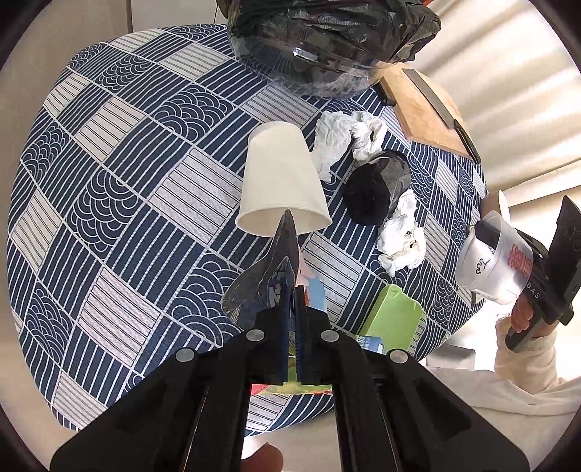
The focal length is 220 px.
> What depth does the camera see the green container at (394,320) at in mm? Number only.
208
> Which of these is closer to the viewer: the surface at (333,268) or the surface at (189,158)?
surface at (189,158)
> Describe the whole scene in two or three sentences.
A round table covered with a blue and white patterned cloth is seen from above, with a white cup, crumpled white material and other litter-like items scattered on it. A bin lined with a black bag stands at the top edge, next to a wooden board with a knife on it. Black gripper fingers reach in from the bottom, and at the right a hand is working another black gripper that holds a white cup.
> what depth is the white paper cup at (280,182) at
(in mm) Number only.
161
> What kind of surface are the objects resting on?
A round table with a blue and white patterned cloth
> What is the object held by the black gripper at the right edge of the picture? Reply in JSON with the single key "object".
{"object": "white cup"}
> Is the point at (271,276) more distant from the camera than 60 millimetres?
Yes
